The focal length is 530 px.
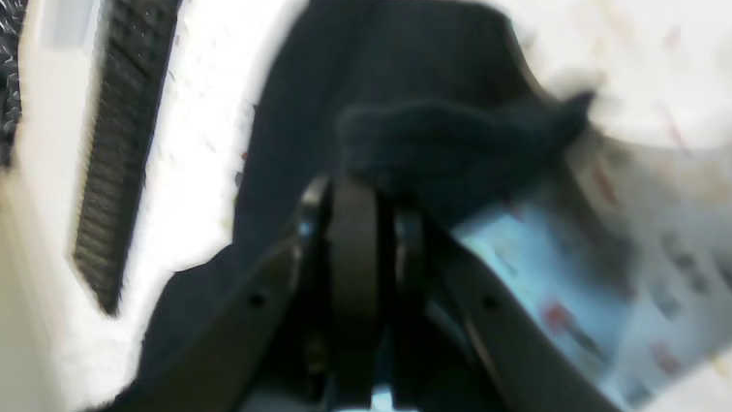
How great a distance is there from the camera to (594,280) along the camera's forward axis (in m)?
0.228

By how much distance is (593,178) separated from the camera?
0.757ft

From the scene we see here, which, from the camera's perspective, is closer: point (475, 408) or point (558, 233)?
point (475, 408)

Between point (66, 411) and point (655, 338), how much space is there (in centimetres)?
85.5

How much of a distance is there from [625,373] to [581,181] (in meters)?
0.084

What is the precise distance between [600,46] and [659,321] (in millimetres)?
117

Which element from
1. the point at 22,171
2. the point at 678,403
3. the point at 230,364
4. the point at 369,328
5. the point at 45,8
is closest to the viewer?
the point at 230,364

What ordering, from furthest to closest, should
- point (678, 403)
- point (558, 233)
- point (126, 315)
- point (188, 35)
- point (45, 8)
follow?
point (45, 8) > point (126, 315) > point (188, 35) > point (558, 233) > point (678, 403)

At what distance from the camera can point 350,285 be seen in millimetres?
91

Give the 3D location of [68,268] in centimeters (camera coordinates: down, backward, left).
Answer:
(9.0, -76.0, 42.8)

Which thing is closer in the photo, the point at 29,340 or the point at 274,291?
the point at 274,291

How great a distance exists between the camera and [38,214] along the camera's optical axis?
0.878m

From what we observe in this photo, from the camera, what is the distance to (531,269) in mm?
251

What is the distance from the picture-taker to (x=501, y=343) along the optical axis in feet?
0.240

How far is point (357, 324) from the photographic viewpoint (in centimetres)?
9.0

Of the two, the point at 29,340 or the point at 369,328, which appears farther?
the point at 29,340

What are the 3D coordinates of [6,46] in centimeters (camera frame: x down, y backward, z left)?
(-26.7, -93.1, 60.8)

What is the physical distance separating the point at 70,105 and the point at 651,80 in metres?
0.747

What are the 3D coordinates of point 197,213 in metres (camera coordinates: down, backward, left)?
(0.008, -0.483, 0.152)

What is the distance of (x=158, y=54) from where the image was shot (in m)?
0.524

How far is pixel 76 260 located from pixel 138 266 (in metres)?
0.188

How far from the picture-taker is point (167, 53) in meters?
0.523
